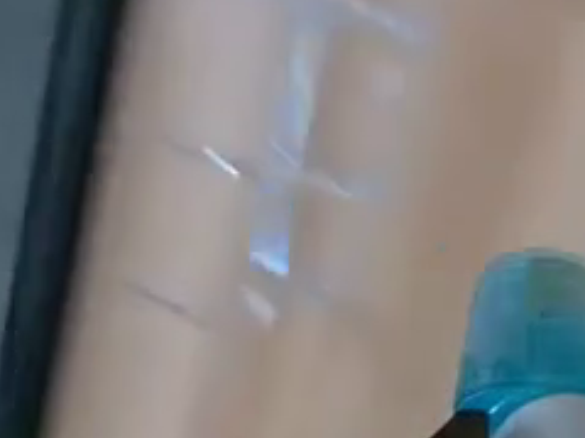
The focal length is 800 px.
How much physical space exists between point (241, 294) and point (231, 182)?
2.14 inches

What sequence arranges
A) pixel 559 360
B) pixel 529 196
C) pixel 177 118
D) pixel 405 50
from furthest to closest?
pixel 177 118, pixel 405 50, pixel 529 196, pixel 559 360

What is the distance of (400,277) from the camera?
33.9cm

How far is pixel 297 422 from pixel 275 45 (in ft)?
0.57

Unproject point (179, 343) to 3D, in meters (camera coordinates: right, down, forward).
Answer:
(-0.054, 0.064, 0.420)

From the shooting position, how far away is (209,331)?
0.41m

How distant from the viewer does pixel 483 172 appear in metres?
0.32

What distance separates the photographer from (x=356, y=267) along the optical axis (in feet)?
1.16

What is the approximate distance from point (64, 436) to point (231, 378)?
129mm

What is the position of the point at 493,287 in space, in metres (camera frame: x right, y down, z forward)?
(0.040, 0.013, 0.155)

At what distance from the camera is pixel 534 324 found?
127 mm

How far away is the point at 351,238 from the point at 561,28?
0.415ft

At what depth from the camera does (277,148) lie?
387 mm

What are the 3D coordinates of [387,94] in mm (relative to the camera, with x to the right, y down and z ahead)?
(42, -54, 350)

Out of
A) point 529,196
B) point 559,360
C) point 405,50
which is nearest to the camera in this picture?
point 559,360

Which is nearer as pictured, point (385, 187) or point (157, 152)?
point (385, 187)

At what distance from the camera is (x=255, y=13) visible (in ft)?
1.32

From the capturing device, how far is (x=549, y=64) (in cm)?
30.2

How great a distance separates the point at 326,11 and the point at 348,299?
0.427ft

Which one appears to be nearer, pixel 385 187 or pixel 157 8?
pixel 385 187

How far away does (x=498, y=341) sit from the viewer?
0.413 feet

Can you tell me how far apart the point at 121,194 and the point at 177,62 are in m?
0.08
